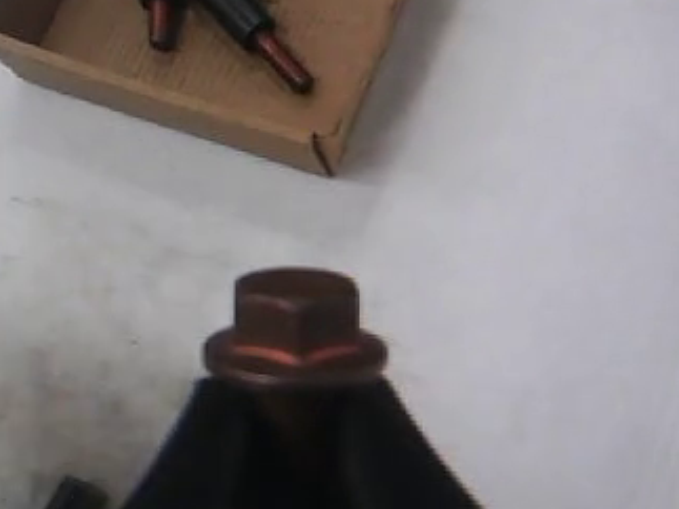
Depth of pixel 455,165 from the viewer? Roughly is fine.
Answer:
40 centimetres
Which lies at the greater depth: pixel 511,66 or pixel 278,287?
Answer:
pixel 511,66
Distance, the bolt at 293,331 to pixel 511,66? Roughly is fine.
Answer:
32 centimetres
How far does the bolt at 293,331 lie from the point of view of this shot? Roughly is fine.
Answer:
11 centimetres
